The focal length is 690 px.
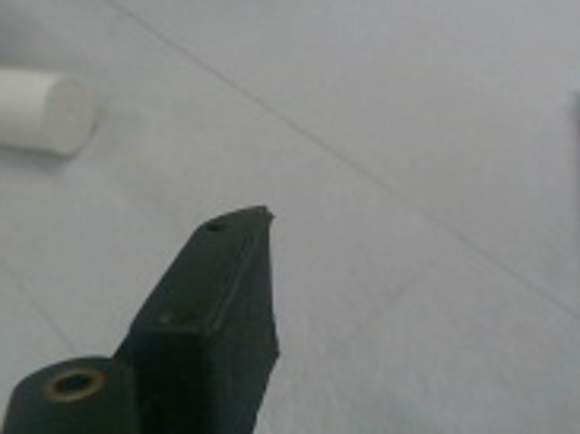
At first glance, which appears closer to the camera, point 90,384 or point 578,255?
point 90,384

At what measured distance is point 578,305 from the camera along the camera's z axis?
0.16m

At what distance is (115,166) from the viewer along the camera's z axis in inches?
8.70

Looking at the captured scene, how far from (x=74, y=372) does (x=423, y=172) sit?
0.476 ft

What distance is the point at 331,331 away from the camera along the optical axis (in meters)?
0.17

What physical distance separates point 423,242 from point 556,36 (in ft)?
0.34

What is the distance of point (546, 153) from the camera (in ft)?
0.65

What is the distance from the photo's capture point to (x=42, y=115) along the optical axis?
0.21 metres

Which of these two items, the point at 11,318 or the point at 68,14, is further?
the point at 68,14

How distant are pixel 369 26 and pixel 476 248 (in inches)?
4.26

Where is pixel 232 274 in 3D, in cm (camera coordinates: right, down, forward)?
(-0.6, 0.7, 8.2)

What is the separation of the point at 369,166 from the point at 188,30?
0.10m

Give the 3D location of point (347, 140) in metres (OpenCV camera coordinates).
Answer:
(0.018, -0.024, 0.213)

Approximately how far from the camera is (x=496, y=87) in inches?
8.68

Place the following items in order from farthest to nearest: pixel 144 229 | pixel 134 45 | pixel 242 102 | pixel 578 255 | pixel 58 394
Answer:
pixel 134 45 > pixel 242 102 > pixel 144 229 > pixel 578 255 > pixel 58 394

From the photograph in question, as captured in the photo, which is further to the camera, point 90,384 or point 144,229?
point 144,229

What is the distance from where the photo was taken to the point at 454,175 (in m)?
0.20

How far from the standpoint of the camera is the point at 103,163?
0.730 feet

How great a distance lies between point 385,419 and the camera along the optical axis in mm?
154

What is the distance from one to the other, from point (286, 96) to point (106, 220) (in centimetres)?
7.1

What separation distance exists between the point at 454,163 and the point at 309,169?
4.4cm

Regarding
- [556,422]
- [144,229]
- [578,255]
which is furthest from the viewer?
[144,229]

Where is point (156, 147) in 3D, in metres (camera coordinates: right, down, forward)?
(-0.041, -0.022, 0.224)
